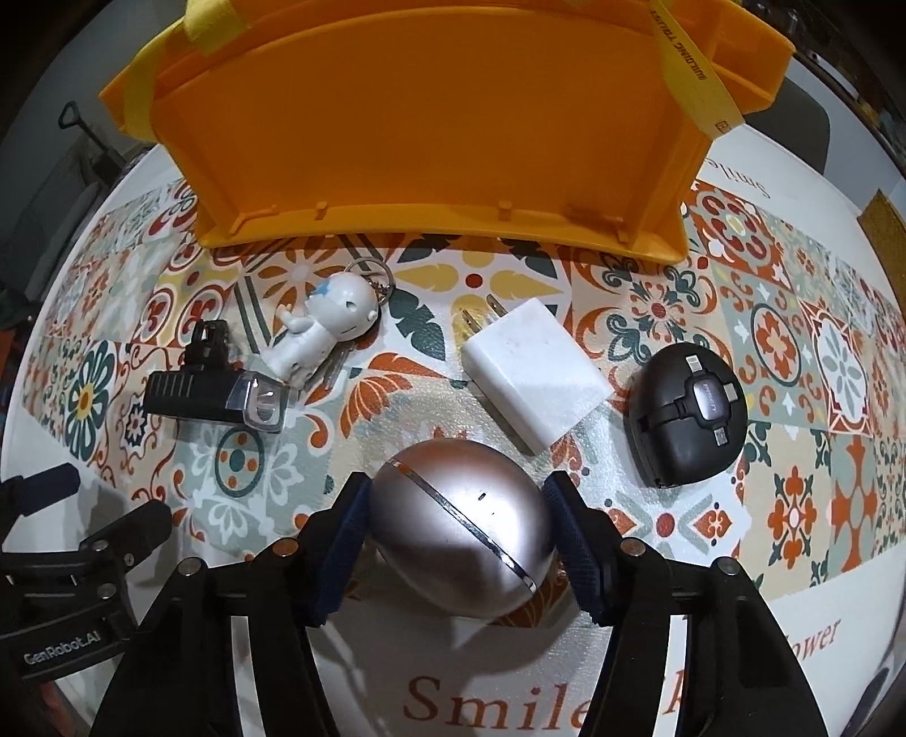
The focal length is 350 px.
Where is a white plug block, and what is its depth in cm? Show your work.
Location: (526, 364)
Edge pixels: (492, 322), (576, 423)
Size in the image = √((576 − 492)² + (423 − 322)²) = 131 px
Real size ≈ 4.5 cm
Depth = focal length × real size / size in the image = 350 × 4.5 / 131 = 12.0 cm
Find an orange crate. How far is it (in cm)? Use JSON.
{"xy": [524, 118], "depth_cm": 10.0}
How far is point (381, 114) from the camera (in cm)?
10.2
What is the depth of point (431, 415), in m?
0.135
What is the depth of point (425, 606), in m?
0.110
